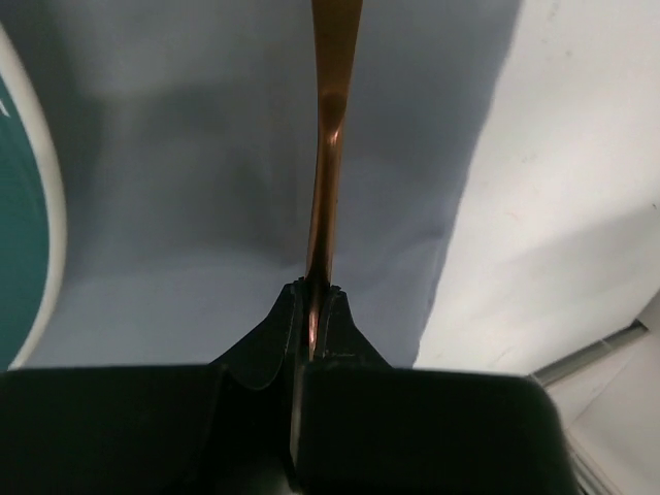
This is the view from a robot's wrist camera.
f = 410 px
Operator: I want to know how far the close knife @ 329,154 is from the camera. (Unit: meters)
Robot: 0.116 m
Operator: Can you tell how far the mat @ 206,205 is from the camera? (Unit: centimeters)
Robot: 12.5 cm
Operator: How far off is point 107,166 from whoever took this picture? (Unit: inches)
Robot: 4.1 in
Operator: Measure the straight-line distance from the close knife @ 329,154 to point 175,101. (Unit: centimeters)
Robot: 4.3 cm
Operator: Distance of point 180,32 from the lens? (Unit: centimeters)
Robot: 9.4 cm
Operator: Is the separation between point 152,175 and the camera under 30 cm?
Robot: yes
